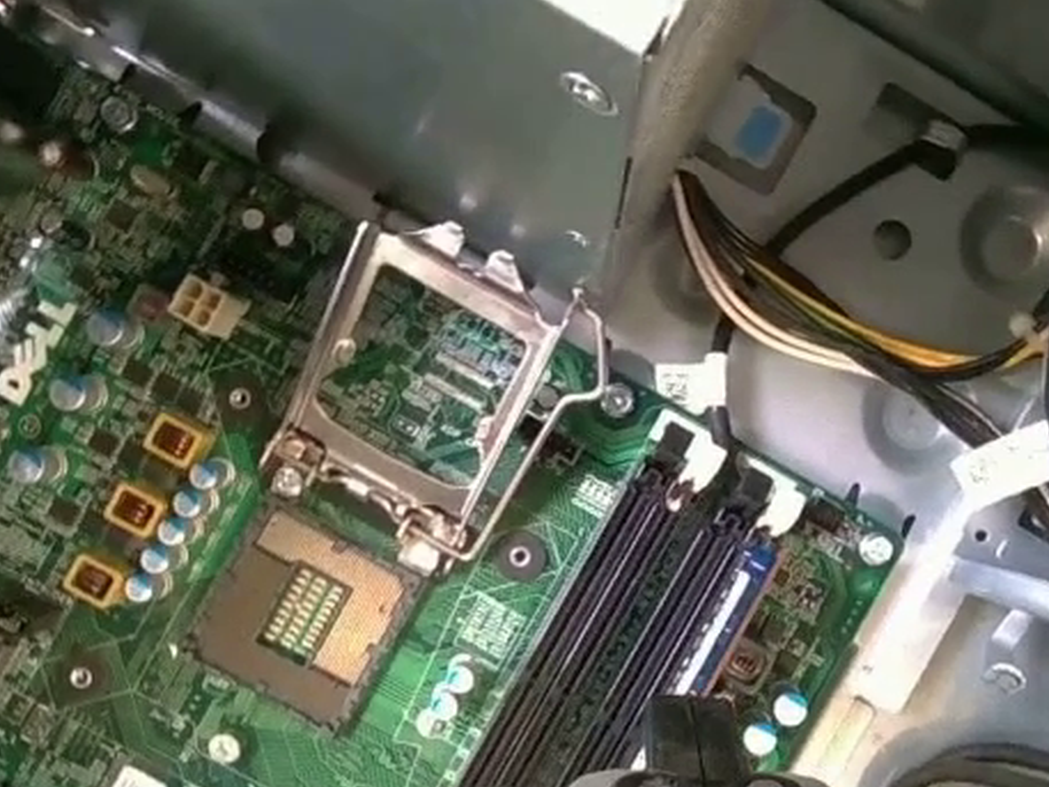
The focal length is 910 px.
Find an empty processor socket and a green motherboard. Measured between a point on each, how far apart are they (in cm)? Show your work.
Empty processor socket: pixel (313, 604), depth ~ 21.3 cm
Green motherboard: pixel (28, 560), depth ~ 20.9 cm
Difference in the image plane ~ 6.6 cm
Depth difference = 21.3 - 20.9 = 0.4 cm
Total distance = sqrt(difference in the image plane**2 + depth difference**2) = sqrt(6.6**2 + 0.4**2) = 6.6 cm
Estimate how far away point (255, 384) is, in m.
0.21
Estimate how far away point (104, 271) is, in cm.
20.8
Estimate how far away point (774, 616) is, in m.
0.22
